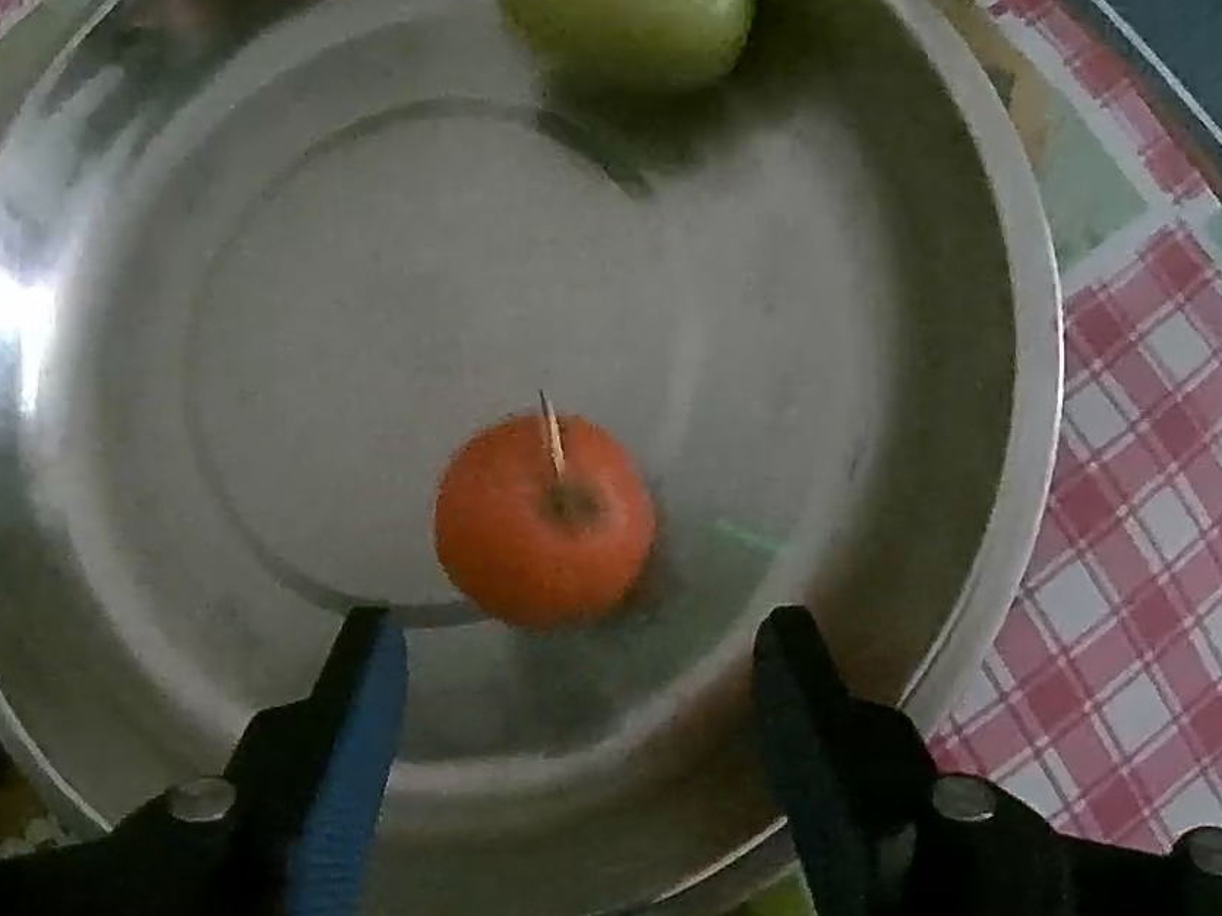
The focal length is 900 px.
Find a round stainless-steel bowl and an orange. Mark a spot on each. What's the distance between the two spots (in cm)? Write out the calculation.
Round stainless-steel bowl: pixel (296, 223), depth ≈ 19.4 cm
Orange: pixel (540, 546), depth ≈ 14.1 cm
Difference in the image plane ≈ 8.5 cm
Depth difference = 19.4 - 14.1 = 5.3 cm
Straight-line distance = √(difference in the image plane² + depth difference²) = √(8.5² + 5.3²) = 10.0 cm
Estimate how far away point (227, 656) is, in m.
0.172
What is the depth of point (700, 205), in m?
0.177
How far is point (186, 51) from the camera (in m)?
0.195
